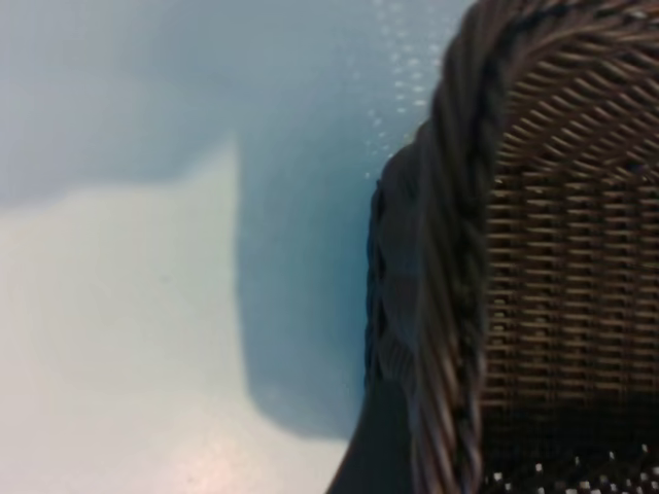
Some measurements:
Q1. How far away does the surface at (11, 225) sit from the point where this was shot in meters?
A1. 0.199 m

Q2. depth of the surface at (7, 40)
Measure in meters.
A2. 0.193 m

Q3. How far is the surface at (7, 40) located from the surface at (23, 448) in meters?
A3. 0.155 m

